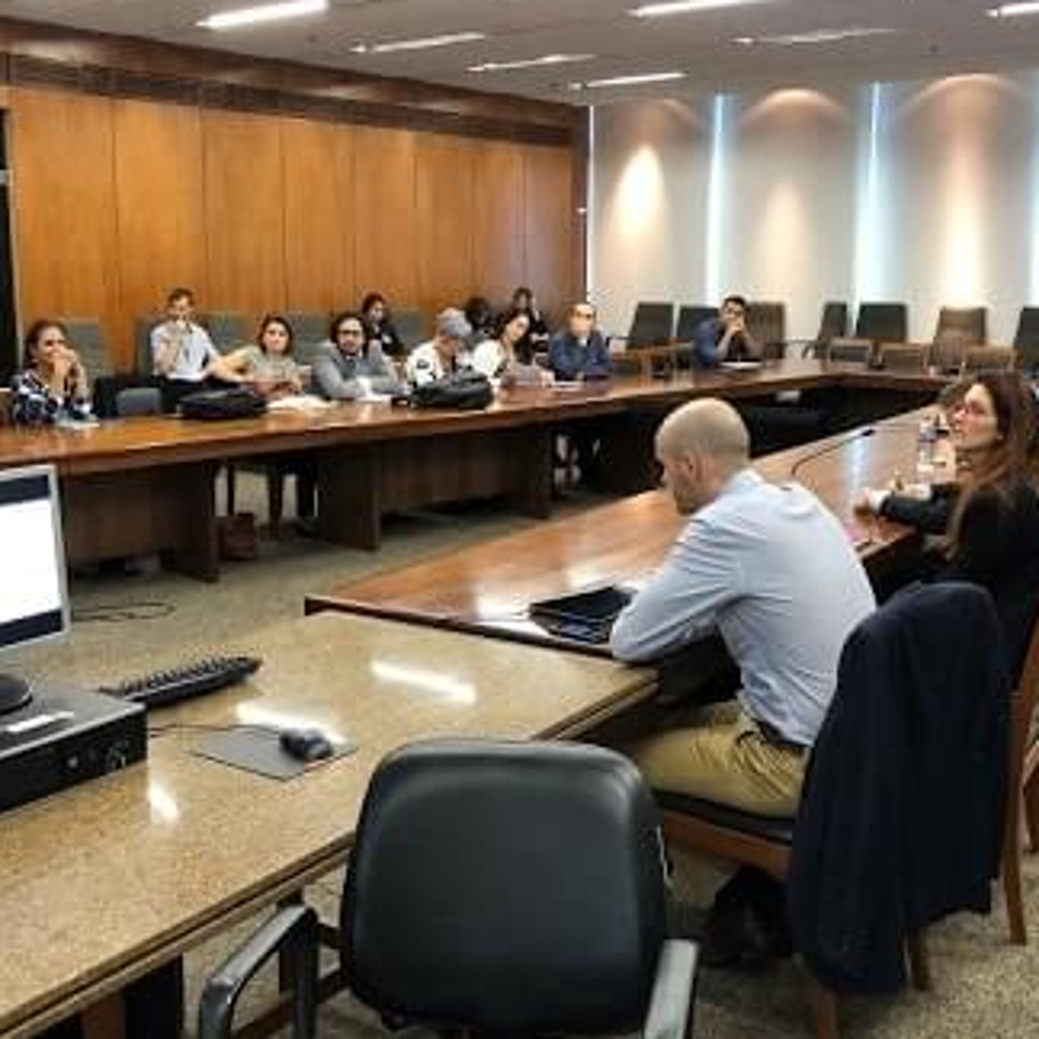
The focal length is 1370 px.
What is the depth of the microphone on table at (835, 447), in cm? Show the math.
Opposite edges: (786, 476), (875, 427)
Actual span ≈ 41.8 cm
Span in the image = √((875 − 786)² + (476 − 427)²) = 102 px
Depth = focal length × actual span ÷ span in the image = 1370 × 41.8 ÷ 102 = 561.4 cm
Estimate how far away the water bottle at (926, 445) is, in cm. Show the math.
Opposite edges: (929, 416), (923, 474)
Actual span ≈ 22.7 cm
Span in the image = √((929 − 923)² + (474 − 416)²) = 58 px
Depth = focal length × actual span ÷ span in the image = 1370 × 22.7 ÷ 58 = 536.2 cm
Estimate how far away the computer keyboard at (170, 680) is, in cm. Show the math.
Opposite edges: (116, 697), (260, 659)
Actual span ≈ 25.7 cm
Span in the image = √((260 − 116)² + (697 − 659)²) = 149 px
Depth = focal length × actual span ÷ span in the image = 1370 × 25.7 ÷ 149 = 236.3 cm
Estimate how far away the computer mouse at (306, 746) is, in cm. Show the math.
Opposite edges: (280, 746), (334, 746)
Actual span ≈ 8.2 cm
Span in the image = 334 − 280 = 54 px
Depth = focal length × actual span ÷ span in the image = 1370 × 8.2 ÷ 54 = 208.0 cm
